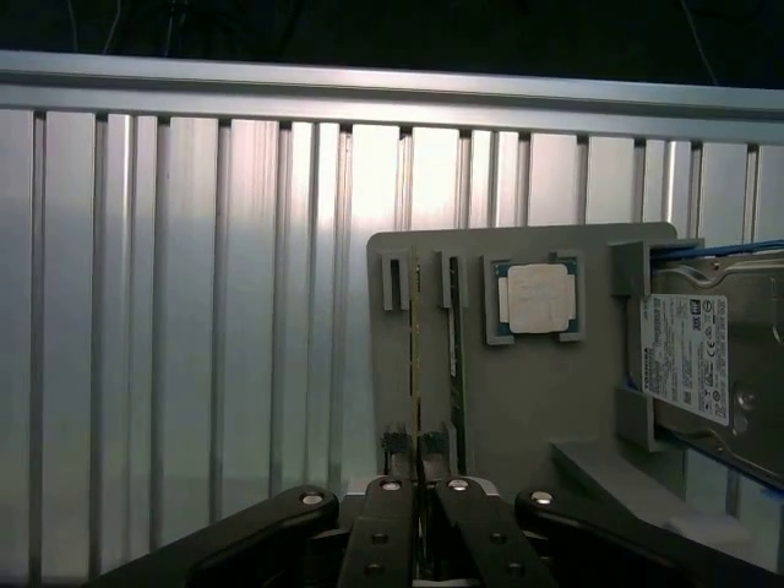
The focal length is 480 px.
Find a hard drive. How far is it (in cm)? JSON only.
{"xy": [700, 369], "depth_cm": 23.8}
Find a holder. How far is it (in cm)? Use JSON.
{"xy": [526, 404], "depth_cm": 31.5}
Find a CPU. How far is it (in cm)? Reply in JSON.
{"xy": [537, 301], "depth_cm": 30.0}
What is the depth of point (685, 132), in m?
0.324
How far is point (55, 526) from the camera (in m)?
0.319
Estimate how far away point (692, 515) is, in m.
0.198
